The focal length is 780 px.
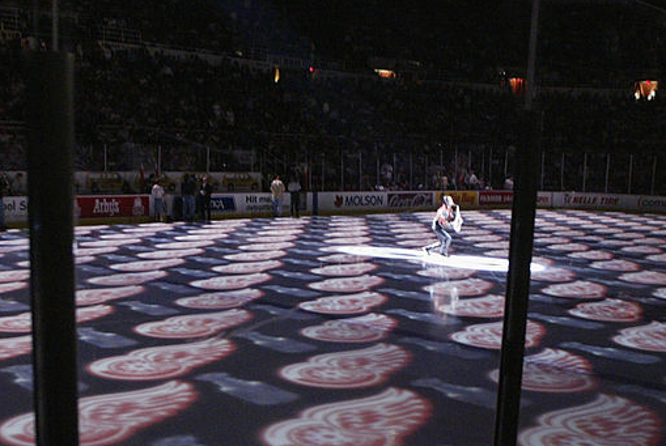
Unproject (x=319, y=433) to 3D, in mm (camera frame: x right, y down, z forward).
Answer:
(-79, 1277, 4596)

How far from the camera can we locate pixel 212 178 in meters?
22.0

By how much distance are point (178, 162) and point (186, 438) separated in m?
17.1

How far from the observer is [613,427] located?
4862 millimetres

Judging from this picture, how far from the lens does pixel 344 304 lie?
914 centimetres

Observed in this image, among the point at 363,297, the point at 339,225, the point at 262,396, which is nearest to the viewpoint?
the point at 262,396

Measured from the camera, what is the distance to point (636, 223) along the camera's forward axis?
20.3m

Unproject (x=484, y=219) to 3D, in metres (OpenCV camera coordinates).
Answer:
(4.70, -0.09, 24.11)

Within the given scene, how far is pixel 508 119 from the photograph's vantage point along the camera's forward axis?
2.01 metres

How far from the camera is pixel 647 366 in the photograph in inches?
255

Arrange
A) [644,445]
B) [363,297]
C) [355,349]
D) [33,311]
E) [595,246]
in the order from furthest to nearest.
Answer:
1. [595,246]
2. [363,297]
3. [355,349]
4. [644,445]
5. [33,311]

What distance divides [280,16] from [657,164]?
19.0 feet

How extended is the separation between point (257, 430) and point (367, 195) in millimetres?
20487

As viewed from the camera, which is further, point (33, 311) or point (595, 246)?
point (595, 246)

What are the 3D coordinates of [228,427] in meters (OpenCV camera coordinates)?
(-0.65, 1.27, 4.71)

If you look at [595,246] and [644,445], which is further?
[595,246]

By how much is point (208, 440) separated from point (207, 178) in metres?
16.3

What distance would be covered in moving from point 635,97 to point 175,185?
18935mm

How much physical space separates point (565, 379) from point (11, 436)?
13.2 feet

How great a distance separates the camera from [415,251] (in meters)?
14.9

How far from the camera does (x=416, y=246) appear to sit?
52.1 ft

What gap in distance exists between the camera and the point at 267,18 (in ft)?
28.2

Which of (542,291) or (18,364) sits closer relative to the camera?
(18,364)
